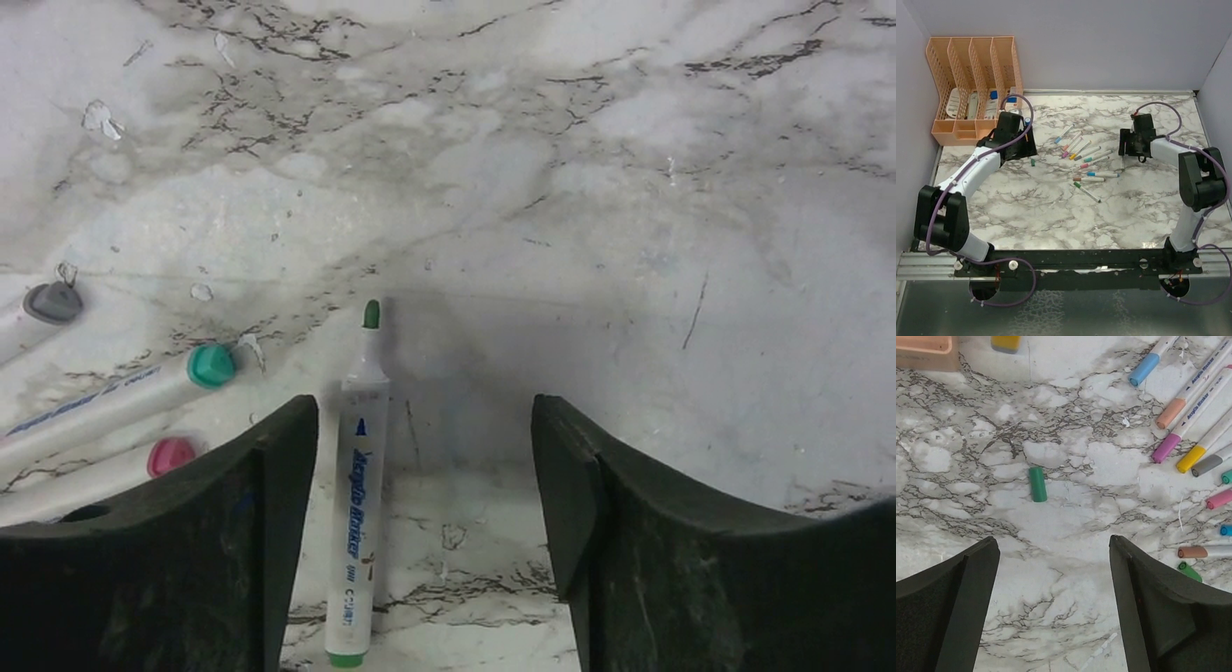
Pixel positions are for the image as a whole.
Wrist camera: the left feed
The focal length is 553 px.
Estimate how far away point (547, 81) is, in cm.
13.5
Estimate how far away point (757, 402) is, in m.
0.147
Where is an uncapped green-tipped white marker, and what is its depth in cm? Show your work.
Pixel: (356, 490)
Edges: (336, 482), (382, 485)
Apparent span = √((382 − 336)² + (485 − 482)²) = 46 px
Actual span ≈ 1.3 cm
Depth = focal length × actual span ÷ apparent span = 553 × 1.3 ÷ 46 = 15.6 cm
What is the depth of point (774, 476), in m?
0.151
